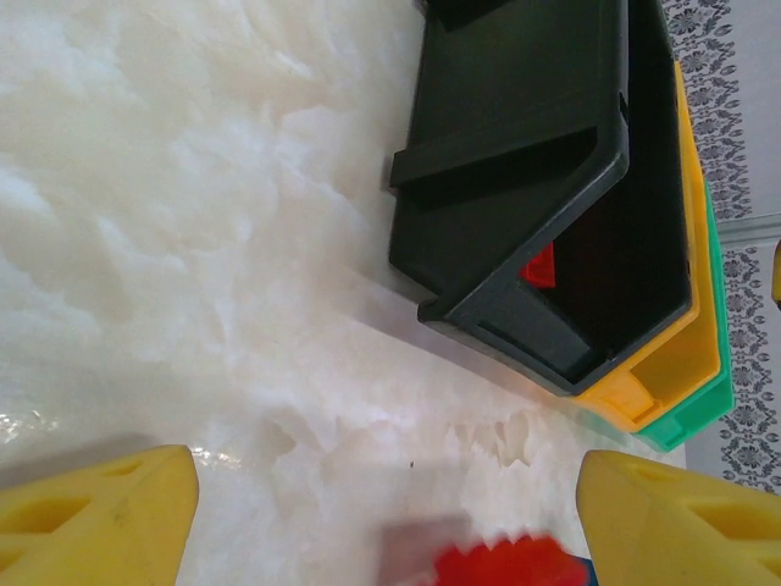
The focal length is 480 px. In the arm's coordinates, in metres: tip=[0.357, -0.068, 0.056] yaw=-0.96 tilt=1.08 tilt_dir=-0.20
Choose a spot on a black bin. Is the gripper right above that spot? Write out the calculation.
Black bin: pixel (543, 131)
Where the gripper would land: (249, 455)
Offset right in the image ≈ 0.046 m
Offset up in the image ≈ 0.088 m
Image right, in the arm's axes = (cos(yaw), sin(yaw)) = (cos(-0.96), sin(-0.96)) = (0.574, -0.819)
Image up, in the arm's axes = (-sin(yaw), cos(yaw)) = (0.819, 0.574)
Move = offset right × image right + offset up × image up = 0.046 × (0.574, -0.819) + 0.088 × (0.819, 0.574) = (0.098, 0.013) m
Target = tip + move = (0.357, -0.068) + (0.098, 0.013) = (0.455, -0.055) m
Distance to move = √(0.098² + 0.013²) = 0.099 m
Lined up (within 0.02 m)? 0.099 ≥ 0.02, so no
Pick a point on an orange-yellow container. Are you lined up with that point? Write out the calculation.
Orange-yellow container: pixel (679, 360)
Where the gripper would land: (249, 455)
Offset right in the image ≈ 0.272 m
Offset up in the image ≈ 0.037 m
Image right, in the arm's axes = (cos(yaw), sin(yaw)) = (cos(-0.96), sin(-0.96)) = (0.574, -0.819)
Image up, in the arm's axes = (-sin(yaw), cos(yaw)) = (0.819, 0.574)
Move = offset right × image right + offset up × image up = 0.272 × (0.574, -0.819) + 0.037 × (0.819, 0.574) = (0.186, -0.202) m
Target = tip + move = (0.357, -0.068) + (0.186, -0.202) = (0.543, -0.270) m
Distance to move = √(0.186² + (-0.202)²) = 0.275 m
Lined up (within 0.02 m)? 0.275 ≥ 0.02, so no
